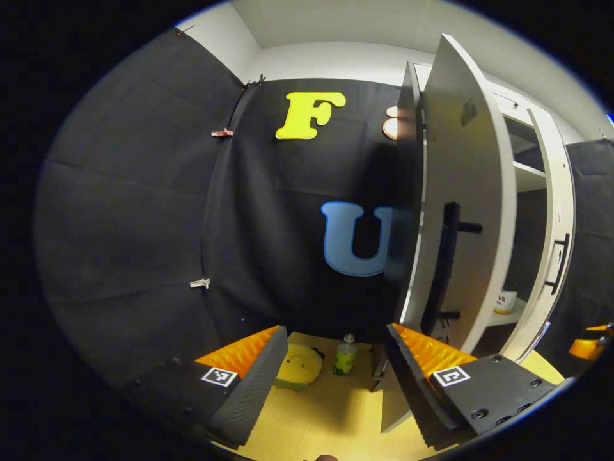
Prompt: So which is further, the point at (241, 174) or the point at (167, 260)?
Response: the point at (241, 174)

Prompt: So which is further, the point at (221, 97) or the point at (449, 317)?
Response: the point at (221, 97)

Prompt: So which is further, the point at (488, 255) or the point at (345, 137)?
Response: the point at (345, 137)

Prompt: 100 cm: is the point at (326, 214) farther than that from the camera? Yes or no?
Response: no

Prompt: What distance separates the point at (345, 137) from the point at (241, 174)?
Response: approximately 45.4 cm

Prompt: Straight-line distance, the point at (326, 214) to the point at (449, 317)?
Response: approximately 61.2 cm

